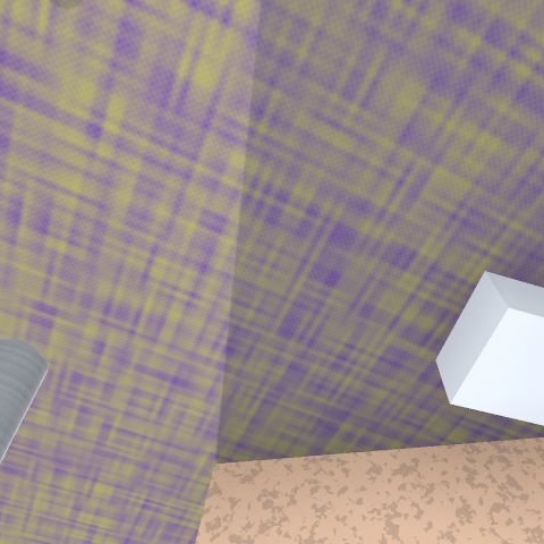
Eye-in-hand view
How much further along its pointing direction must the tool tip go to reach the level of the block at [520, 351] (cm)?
1.0 cm forward.
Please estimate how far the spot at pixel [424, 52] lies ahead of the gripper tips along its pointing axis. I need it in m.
I'd say 0.042 m.
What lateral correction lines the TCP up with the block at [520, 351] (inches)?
Best guess: 2.0 in to the right.
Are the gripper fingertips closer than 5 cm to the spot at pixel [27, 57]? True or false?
False
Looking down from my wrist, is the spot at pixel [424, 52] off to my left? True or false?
False
